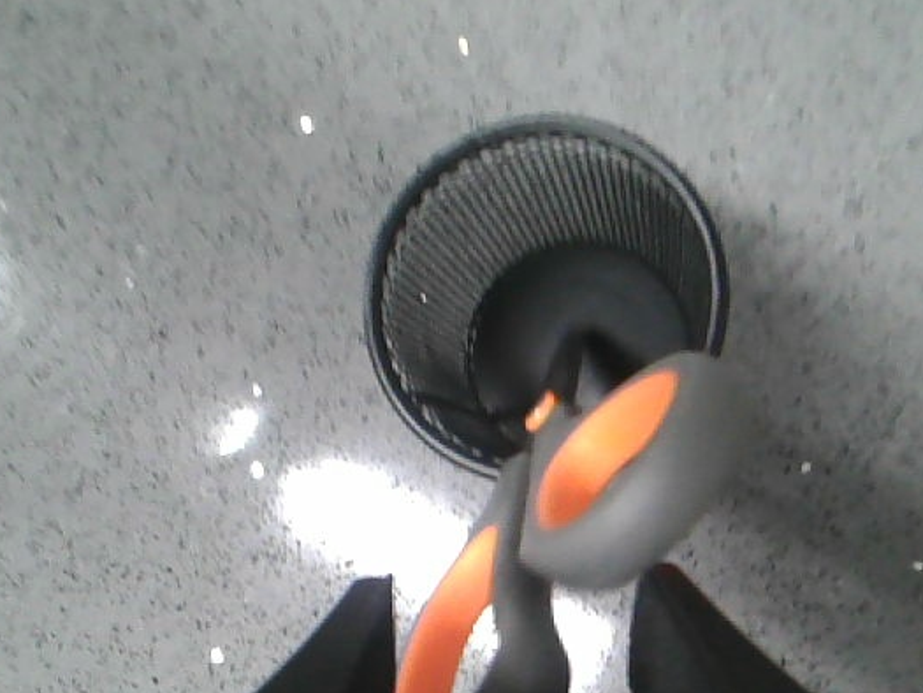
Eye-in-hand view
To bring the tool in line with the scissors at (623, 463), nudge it right.
